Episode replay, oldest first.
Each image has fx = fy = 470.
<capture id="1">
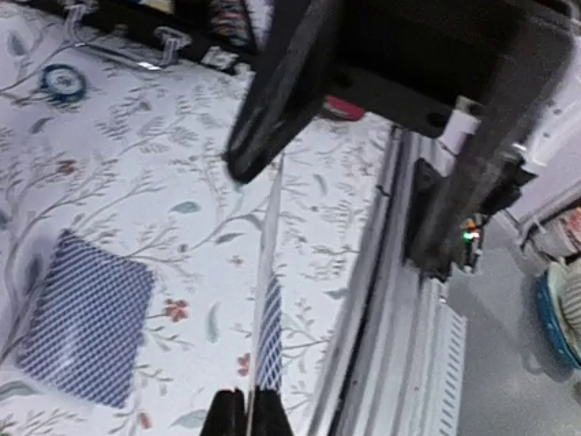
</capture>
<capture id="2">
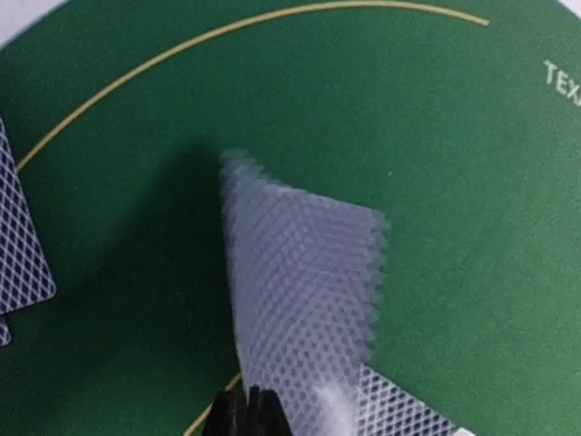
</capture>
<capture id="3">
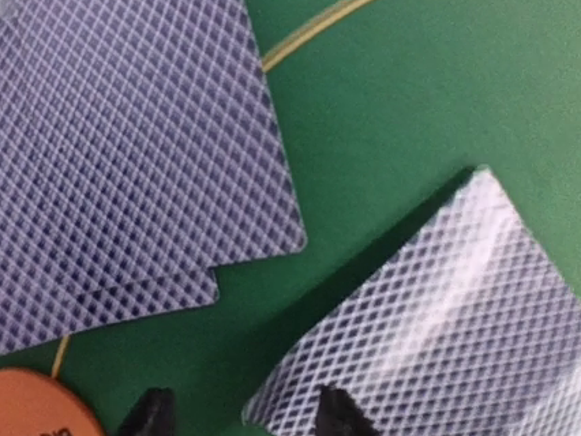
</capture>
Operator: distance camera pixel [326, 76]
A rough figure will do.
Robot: 0.11 meters
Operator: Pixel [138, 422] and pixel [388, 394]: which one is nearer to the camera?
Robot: pixel [138, 422]
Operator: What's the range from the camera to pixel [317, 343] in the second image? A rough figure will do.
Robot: 0.14 meters
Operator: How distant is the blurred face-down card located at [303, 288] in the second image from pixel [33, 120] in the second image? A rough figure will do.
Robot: 0.10 meters
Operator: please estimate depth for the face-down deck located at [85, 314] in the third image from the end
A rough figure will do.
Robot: 0.23 meters
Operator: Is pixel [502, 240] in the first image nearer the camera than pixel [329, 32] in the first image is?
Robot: nope
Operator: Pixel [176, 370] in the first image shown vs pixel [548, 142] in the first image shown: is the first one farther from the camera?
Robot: nope
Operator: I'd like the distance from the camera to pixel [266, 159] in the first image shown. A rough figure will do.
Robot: 0.14 meters
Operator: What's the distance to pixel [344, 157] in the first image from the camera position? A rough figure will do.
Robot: 0.52 meters
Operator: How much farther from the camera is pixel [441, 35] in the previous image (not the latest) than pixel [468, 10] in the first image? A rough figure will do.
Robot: 0.04 meters
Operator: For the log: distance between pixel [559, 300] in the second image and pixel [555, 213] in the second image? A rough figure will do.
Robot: 0.04 meters
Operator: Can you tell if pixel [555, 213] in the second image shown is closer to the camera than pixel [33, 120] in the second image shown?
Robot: nope
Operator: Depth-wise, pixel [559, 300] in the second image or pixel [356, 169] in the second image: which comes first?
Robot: pixel [356, 169] in the second image
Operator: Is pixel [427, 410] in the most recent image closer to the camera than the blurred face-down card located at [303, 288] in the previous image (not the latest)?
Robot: yep
